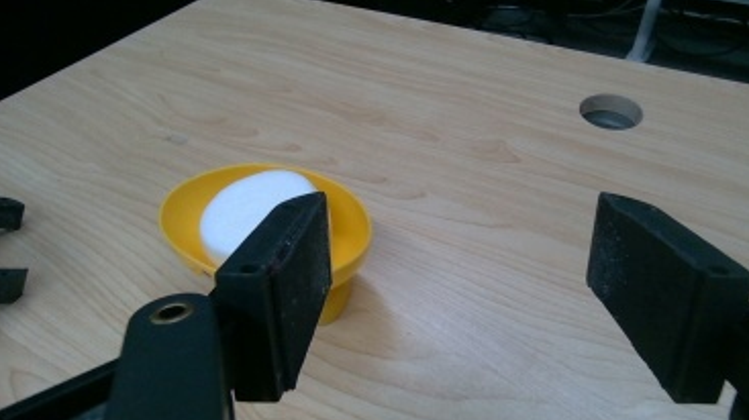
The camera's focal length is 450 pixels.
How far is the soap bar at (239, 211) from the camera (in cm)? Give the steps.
Actual size: about 5.9 cm
Edge pixels: (202, 241), (292, 171)
Size in pixels = sqrt((292 - 202)^2 + (241 - 171)^2) = 114 px
Distance from the camera = focal length * actual size / size in pixels = 450 * 5.9 / 114 = 23.3 cm
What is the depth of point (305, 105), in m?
0.403
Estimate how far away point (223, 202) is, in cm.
23.7
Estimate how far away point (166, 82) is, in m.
0.449
